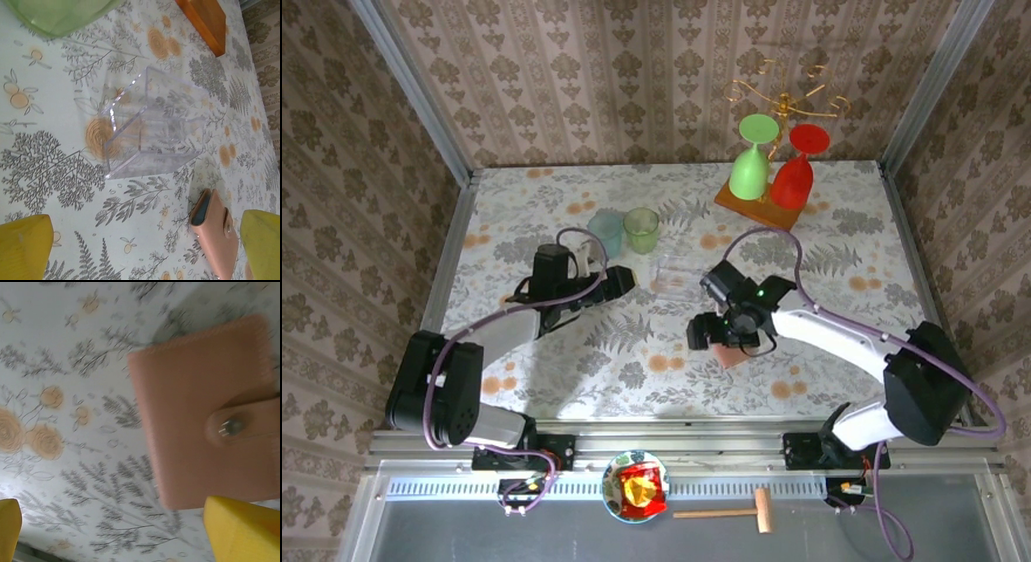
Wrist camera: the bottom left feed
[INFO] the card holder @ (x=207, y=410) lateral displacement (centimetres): 5.3 right
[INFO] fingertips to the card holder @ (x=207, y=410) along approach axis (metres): 0.046
